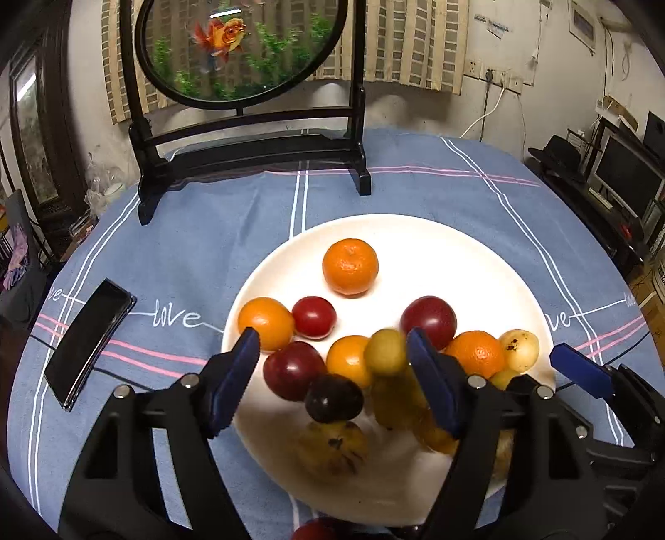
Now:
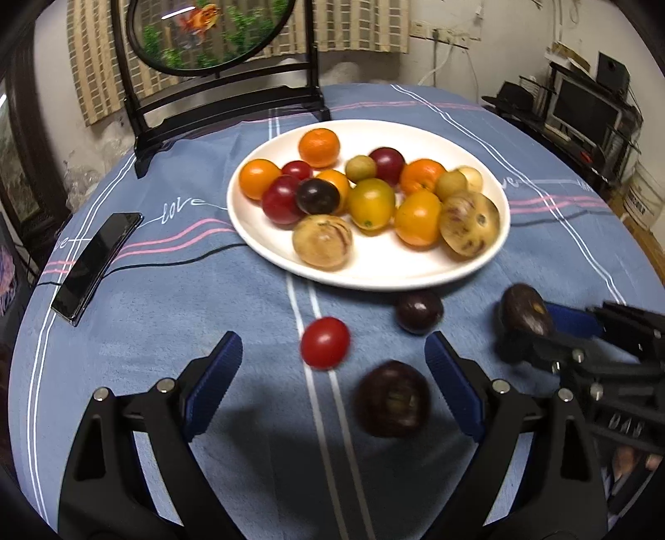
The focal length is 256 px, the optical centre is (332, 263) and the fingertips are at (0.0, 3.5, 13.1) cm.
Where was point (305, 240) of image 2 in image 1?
[310, 464]
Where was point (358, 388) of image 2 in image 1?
out of view
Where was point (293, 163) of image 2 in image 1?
[312, 301]
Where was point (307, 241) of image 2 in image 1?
[313, 465]
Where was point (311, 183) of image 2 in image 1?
[327, 386]
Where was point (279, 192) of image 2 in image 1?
[285, 369]
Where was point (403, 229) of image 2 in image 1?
[428, 442]
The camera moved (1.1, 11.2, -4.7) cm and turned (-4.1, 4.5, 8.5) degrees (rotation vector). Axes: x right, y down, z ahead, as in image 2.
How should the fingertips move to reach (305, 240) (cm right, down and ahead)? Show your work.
In image 1: (310, 464)
Lens distortion: too large to triangulate
Estimated depth ≈ 15.7 cm
Right of the camera = (x − centre x) × depth ÷ focal length = (305 − 332) × 15.7 ÷ 256 = -1.7 cm
Down from the camera = (y − centre y) × depth ÷ focal length = (240 − 263) × 15.7 ÷ 256 = -1.4 cm
Offset = (right, down, depth) − fingertips = (-1.7, -1.4, 15.7) − (0.0, 3.5, 13.1) = (-1.7, -4.9, 2.6) cm
Would the fingertips close on that exact spot? no
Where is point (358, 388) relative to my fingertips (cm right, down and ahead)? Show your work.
In image 1: out of view, so can't triangulate
Estimated depth ≈ 11.6 cm
Right of the camera ≈ 1.3 cm
Down from the camera ≈ 6.2 cm
Offset = (right, down, depth) − fingertips = (1.3, 6.2, 11.6) − (0.0, 3.5, 13.1) = (1.3, 2.7, -1.5) cm
Would the fingertips close on that exact spot? no
